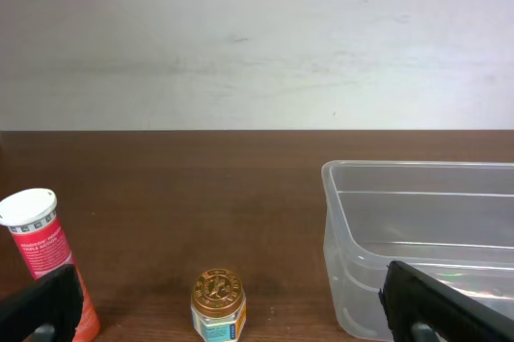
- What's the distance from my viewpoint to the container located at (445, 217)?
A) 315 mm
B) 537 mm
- A
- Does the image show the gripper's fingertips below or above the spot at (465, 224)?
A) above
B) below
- B
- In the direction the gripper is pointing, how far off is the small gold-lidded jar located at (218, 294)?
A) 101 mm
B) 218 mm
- A
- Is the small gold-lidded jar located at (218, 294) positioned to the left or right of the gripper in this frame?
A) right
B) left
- B
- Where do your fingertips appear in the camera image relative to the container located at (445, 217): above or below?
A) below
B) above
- A
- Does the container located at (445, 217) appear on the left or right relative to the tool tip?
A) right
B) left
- A
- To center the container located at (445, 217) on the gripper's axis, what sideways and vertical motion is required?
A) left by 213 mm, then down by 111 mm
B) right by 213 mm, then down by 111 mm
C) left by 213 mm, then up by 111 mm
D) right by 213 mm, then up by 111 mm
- B
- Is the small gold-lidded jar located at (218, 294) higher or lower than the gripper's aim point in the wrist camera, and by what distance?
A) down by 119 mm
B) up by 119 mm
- A
